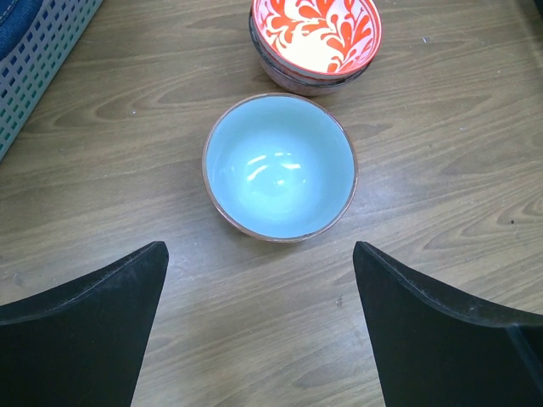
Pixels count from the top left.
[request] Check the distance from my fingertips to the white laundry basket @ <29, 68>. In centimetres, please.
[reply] 24.1
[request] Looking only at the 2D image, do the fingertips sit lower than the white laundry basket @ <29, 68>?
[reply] yes
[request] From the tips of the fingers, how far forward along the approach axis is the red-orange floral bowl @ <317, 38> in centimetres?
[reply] 25.5
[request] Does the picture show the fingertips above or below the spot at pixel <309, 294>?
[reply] above
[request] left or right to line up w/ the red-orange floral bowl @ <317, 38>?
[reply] right
